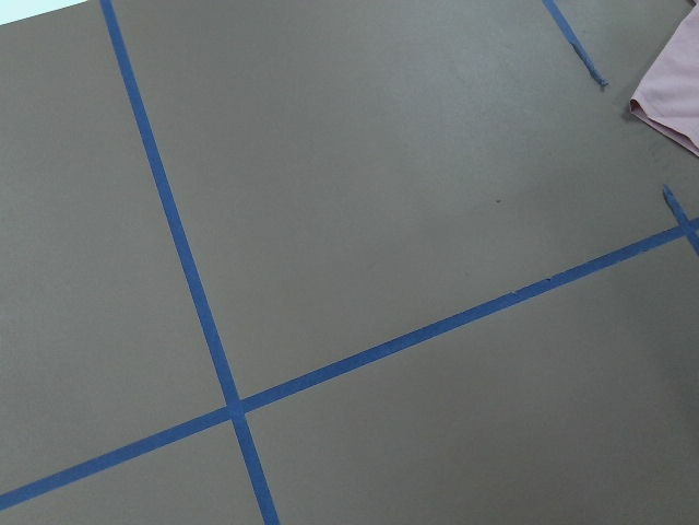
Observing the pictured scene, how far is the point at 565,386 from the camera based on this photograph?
0.390m

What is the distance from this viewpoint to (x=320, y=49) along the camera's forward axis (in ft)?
1.537

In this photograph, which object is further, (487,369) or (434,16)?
(434,16)

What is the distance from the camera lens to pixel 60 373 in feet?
1.231

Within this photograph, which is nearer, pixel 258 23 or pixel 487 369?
pixel 487 369

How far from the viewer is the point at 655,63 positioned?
0.479 metres

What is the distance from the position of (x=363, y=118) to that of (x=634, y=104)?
0.251m

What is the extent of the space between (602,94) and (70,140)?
475 mm

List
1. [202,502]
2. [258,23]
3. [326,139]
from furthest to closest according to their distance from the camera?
[258,23]
[326,139]
[202,502]

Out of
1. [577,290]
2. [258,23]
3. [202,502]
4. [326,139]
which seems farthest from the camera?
[258,23]

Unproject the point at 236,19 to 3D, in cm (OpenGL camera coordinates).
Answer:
(-10.6, 23.0, -47.4)

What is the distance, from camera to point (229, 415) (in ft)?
1.221

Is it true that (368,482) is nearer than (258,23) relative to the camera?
Yes

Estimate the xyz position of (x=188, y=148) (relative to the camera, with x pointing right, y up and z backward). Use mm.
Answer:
(-138, 100, -433)

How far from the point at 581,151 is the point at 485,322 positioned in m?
0.183

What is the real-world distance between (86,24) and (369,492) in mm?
471

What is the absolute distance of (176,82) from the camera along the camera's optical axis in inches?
17.77

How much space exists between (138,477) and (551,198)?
390 millimetres

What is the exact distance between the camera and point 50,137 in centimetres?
43.0

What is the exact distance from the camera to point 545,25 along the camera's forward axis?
1.606 ft

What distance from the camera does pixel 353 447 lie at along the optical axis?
370 mm

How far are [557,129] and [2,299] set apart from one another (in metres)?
0.481

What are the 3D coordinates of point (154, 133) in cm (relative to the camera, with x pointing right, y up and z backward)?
(-16.8, 11.3, -43.6)
